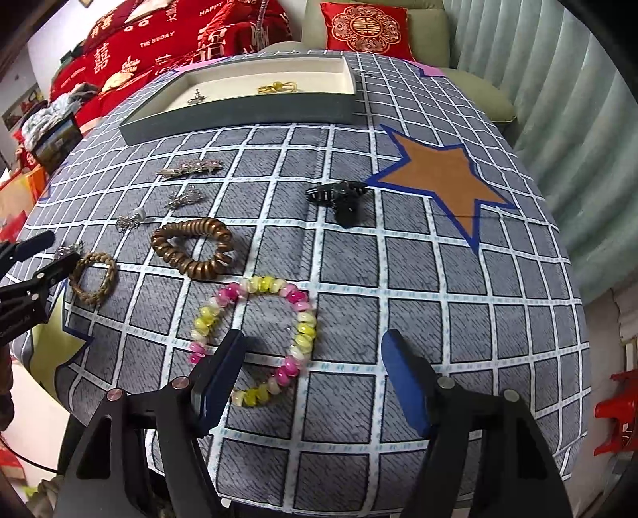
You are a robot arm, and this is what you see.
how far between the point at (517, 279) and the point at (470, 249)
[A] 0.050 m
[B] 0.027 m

[A] 0.050 m

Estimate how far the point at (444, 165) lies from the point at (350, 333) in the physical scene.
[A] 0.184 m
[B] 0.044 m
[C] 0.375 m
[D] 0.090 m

[A] 0.184 m

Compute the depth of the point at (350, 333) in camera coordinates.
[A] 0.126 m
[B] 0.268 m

[A] 0.126 m

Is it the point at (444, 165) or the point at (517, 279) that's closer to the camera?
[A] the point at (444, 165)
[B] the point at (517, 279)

[B] the point at (517, 279)

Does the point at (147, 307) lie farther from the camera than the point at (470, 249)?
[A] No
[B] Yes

[A] No

